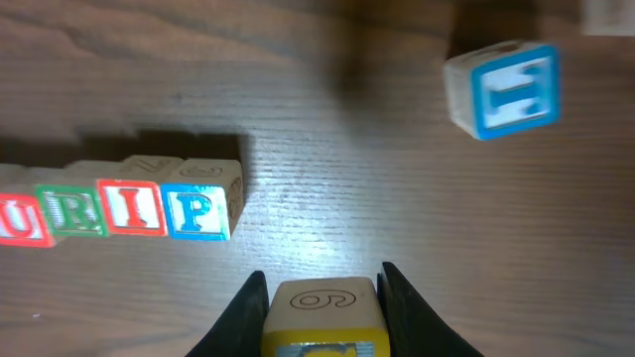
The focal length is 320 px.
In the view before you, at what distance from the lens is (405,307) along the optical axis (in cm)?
6.7

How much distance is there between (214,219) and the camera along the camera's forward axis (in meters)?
0.149

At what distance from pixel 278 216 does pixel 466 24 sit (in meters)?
0.131

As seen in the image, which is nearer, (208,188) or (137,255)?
(208,188)

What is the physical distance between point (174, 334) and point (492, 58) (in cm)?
25.3

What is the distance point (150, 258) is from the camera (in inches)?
7.84

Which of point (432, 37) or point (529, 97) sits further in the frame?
point (432, 37)

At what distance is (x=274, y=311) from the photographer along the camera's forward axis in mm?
81

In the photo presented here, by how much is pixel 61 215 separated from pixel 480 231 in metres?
0.217

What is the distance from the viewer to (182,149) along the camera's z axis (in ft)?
0.551

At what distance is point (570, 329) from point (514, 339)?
34mm

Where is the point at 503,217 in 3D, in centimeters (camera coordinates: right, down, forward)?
(10.4, 2.2, 17.6)

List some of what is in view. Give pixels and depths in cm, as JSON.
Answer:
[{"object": "yellow-faced block", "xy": [324, 316], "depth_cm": 7.8}, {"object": "blue block", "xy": [501, 90], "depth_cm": 12.0}]

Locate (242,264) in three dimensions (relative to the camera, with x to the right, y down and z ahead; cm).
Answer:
(-4.4, 5.4, 19.7)

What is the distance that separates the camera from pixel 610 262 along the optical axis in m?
0.185

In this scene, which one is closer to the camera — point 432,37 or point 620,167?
point 432,37

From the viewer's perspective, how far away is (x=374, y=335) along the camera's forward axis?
0.074 m

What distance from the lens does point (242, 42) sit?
14.5 centimetres
